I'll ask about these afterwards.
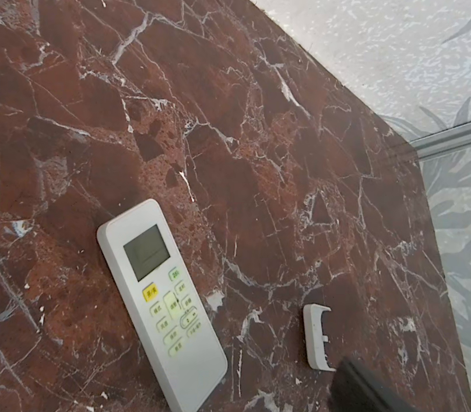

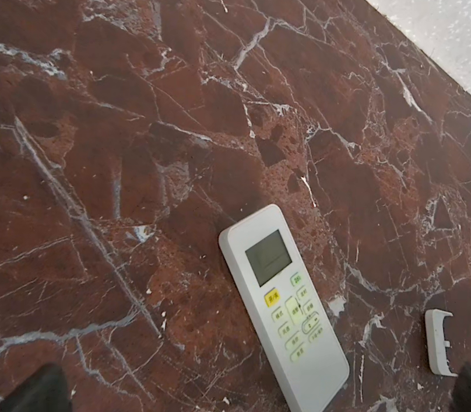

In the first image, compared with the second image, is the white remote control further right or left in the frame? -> Left.
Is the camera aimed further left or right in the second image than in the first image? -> Left.
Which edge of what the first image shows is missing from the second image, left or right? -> Right.
